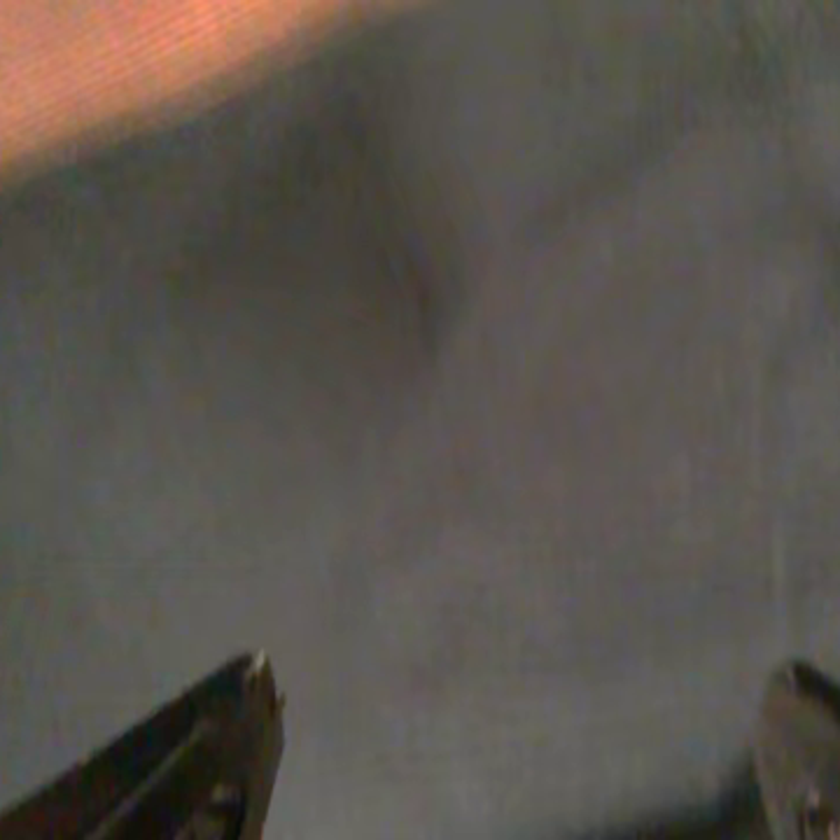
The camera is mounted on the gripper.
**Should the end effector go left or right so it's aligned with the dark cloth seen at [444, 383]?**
left

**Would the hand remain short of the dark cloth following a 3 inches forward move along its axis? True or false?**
true

